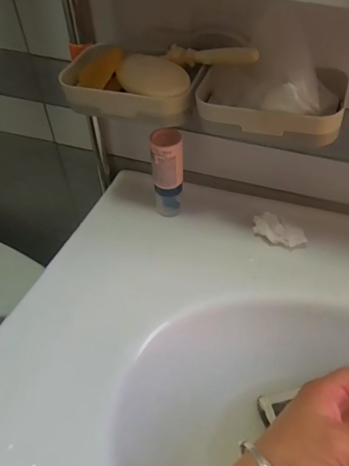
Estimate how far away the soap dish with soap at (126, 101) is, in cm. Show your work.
Edges: (59, 73), (190, 104)
Real size ≈ 12.8 cm
Size in the image = √((190 − 59)² + (104 − 73)²) = 135 px
Focal length ≈ 400 px
Depth = focal length × real size ÷ size in the image = 400 × 12.8 ÷ 135 = 37.9 cm
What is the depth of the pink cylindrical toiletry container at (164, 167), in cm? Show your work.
Edges: (166, 128), (168, 216)
Real size ≈ 10.3 cm
Size in the image = √((168 − 166)² + (216 − 128)²) = 88 px
Depth = focal length × real size ÷ size in the image = 400 × 10.3 ÷ 88 = 46.8 cm
